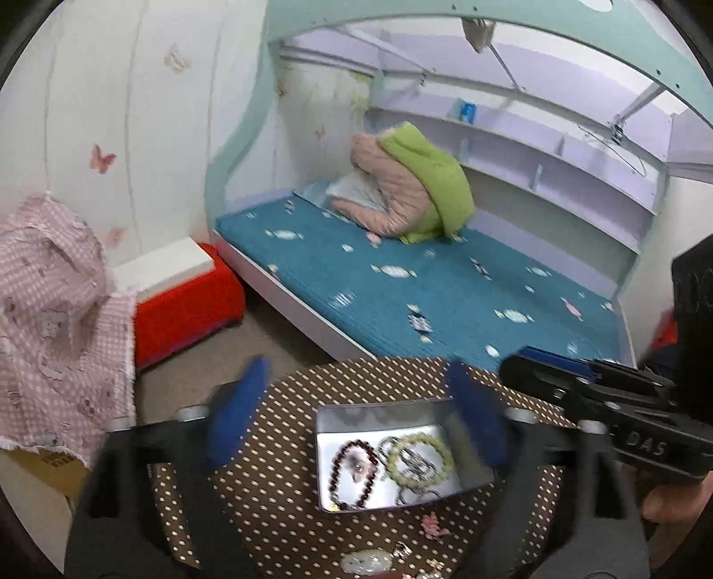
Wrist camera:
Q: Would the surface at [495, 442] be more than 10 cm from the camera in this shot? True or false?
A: False
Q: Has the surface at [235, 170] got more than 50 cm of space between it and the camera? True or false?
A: True
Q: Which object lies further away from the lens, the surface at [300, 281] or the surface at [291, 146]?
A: The surface at [291, 146]
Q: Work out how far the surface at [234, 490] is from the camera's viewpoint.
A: 18 cm
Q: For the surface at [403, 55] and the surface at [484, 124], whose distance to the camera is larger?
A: The surface at [484, 124]
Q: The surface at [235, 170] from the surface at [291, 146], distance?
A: 37 cm
